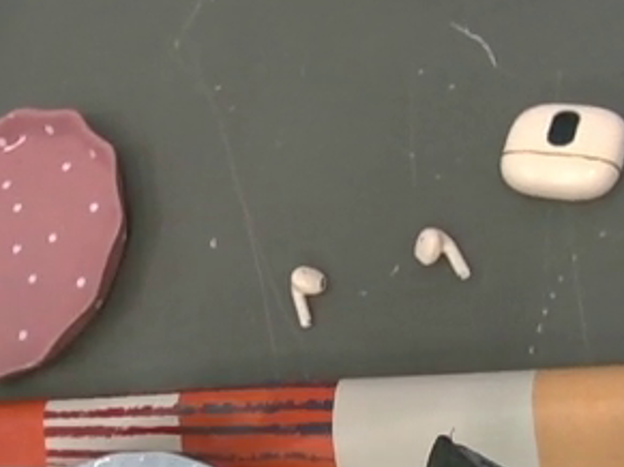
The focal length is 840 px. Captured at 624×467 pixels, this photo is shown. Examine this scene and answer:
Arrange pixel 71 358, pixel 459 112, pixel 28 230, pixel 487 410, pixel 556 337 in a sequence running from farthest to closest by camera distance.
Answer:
pixel 28 230, pixel 71 358, pixel 459 112, pixel 556 337, pixel 487 410

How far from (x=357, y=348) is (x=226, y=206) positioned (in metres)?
0.126

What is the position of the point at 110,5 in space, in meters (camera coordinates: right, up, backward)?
(-0.146, 0.163, -0.616)

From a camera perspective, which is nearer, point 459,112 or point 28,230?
point 459,112

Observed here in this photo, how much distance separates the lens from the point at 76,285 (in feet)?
1.679

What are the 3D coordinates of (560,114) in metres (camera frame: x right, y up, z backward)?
(0.114, 0.053, -0.420)

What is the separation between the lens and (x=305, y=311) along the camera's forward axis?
451mm

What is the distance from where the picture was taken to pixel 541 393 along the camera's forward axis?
36.8 centimetres

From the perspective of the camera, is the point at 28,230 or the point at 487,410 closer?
the point at 487,410

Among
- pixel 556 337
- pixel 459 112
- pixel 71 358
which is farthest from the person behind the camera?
pixel 71 358

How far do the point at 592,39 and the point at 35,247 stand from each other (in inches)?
13.63

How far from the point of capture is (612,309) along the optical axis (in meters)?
0.397

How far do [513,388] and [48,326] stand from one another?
285 millimetres

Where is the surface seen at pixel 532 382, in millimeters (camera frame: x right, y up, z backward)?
(94, -65, -372)

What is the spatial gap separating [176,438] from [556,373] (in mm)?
196

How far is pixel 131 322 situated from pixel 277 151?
0.133 m

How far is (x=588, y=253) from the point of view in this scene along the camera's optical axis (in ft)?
1.352

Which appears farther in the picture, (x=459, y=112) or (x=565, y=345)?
(x=459, y=112)

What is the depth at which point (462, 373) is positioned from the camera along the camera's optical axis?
40.9cm

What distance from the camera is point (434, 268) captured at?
0.438 m

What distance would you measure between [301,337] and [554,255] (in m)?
0.131

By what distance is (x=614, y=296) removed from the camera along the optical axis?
1.309 ft

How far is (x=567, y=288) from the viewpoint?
409 millimetres
